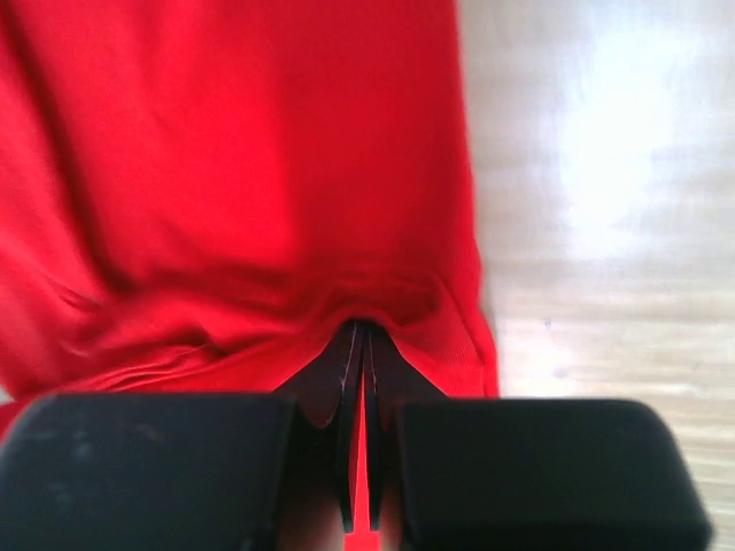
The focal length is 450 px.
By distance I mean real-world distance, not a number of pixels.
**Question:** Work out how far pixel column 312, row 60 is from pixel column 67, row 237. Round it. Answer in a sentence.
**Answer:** Going straight from pixel column 312, row 60 to pixel column 67, row 237 covers 4 inches.

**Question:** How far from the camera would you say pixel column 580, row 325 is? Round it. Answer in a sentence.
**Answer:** Pixel column 580, row 325 is at a depth of 6 inches.

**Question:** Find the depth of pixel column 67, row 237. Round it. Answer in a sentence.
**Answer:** Pixel column 67, row 237 sits 6 inches from the camera.

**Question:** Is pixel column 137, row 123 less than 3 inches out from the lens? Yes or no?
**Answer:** no

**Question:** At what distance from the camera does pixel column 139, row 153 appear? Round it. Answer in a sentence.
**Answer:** The depth of pixel column 139, row 153 is 5 inches.

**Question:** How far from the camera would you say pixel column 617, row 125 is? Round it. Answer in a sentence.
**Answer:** In this image, the depth of pixel column 617, row 125 is roughly 4 inches.

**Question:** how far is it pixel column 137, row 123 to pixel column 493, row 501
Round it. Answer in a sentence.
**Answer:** Taking depth into account, pixel column 137, row 123 and pixel column 493, row 501 are 6 inches apart.

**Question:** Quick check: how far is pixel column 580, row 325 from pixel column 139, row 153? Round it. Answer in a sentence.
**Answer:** The estimated distance from pixel column 139, row 153 to pixel column 580, row 325 is 6 inches.

